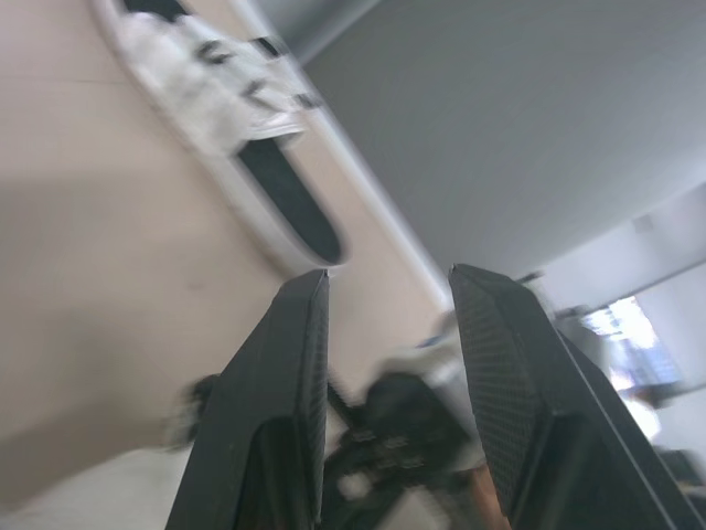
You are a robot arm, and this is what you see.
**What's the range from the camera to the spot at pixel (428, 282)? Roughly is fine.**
572 mm

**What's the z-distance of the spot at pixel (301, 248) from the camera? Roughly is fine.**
300 mm

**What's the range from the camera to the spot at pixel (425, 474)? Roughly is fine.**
176 mm

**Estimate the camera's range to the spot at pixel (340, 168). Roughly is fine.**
511 mm

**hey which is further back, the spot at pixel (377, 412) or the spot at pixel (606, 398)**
the spot at pixel (377, 412)

